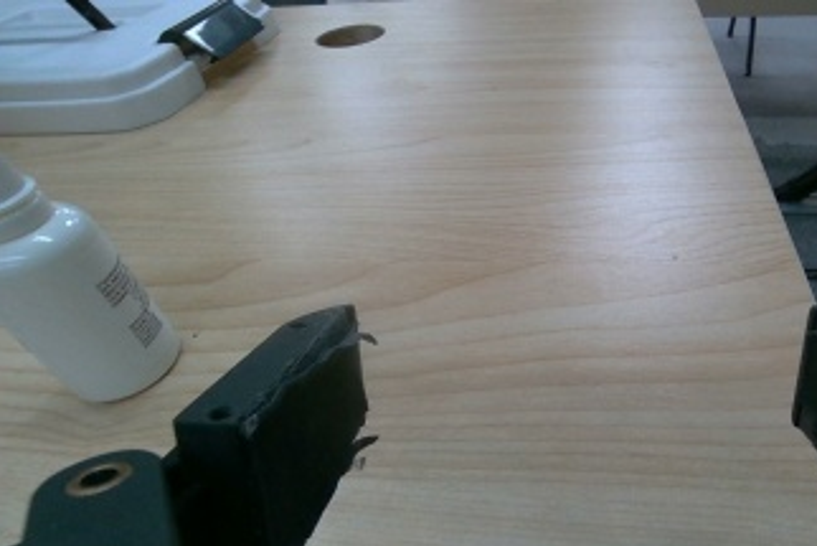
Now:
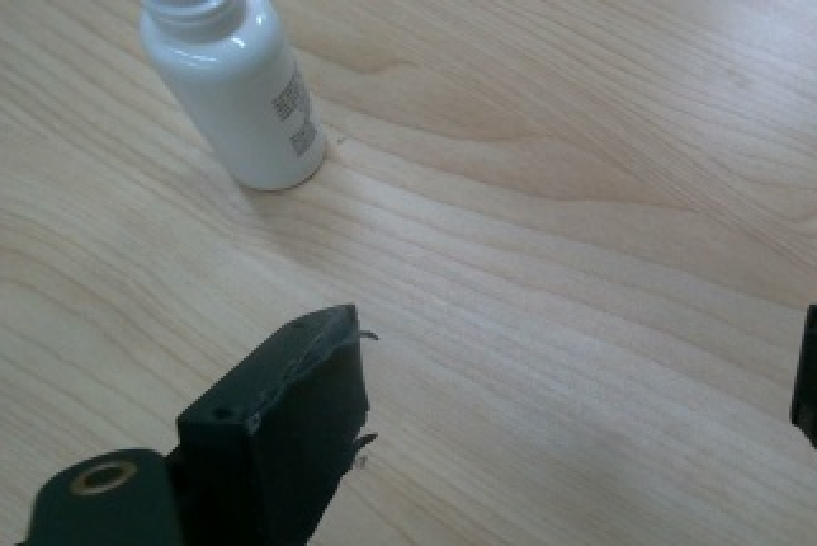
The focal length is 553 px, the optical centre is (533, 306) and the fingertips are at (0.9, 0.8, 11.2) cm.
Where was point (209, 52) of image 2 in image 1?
[11, 251]
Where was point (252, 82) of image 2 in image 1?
[66, 266]
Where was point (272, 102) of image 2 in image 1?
[96, 287]
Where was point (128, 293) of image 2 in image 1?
out of view
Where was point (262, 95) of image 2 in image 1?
[82, 280]
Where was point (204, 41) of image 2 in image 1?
[4, 242]
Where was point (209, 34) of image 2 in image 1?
[7, 233]
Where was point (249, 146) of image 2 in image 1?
[85, 343]
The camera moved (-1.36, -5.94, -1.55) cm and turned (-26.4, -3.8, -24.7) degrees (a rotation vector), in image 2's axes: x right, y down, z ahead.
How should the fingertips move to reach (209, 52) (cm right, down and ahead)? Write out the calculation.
Match in image 1: (11, 251)
Lens distortion: small
Corrected for the turn = (11, 251) rotated by (26.4, 3.8, 24.7) degrees = (87, -296)
Shift in y = -296 - 52 = -348 px
Pixels from centre = -296 - 306 = -602 px
Depth = (focal length * move down - pixels from centre * move ahead) / shift = (553 * (-5.94) - (-602) * (-1.55)) / (-348) = (-3284.82 - 933.1) / (-348) = -4217.92 / (-348) = 12.1 cm
Right of the camera = (x - centre x) * depth / focal length = (209 - 533) * 12.1 / 553 = -7.1 cm
Down from the camera = (y - centre y) * depth / focal length = (52 - 306) * 12.1 / 553 = -5.6 cm
Offset = (right, down, depth) - fingertips = (-7.1, -5.6, 12.1) - (0.9, 0.8, 11.2) = (-8.0, -6.4, 0.9) cm
Would closing now pinch that exact spot? no
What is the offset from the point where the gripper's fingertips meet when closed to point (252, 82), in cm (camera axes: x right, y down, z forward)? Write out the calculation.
Match in image 1: (66, 266)
Lens distortion: small
Corrected for the turn = (66, 266) rotated by (26.4, 3.8, 24.7) degrees = (148, -243)
Shift in y = -243 - 82 = -325 px
Pixels from centre = -243 - 306 = -549 px
Depth = (focal length * move down - pixels from centre * move ahead) / shift = (553 * (-5.94) - (-549) * (-1.55)) / (-325) = (-3284.82 - 850.95) / (-325) = -4135.77 / (-325) = 12.7 cm
Right of the camera = (x - centre x) * depth / focal length = (252 - 533) * 12.7 / 553 = -6.5 cm
Down from the camera = (y - centre y) * depth / focal length = (82 - 306) * 12.7 / 553 = -5.1 cm
Offset = (right, down, depth) - fingertips = (-6.5, -5.1, 12.7) - (0.9, 0.8, 11.2) = (-7.4, -5.9, 1.5) cm
Would closing now pinch that exact spot? no
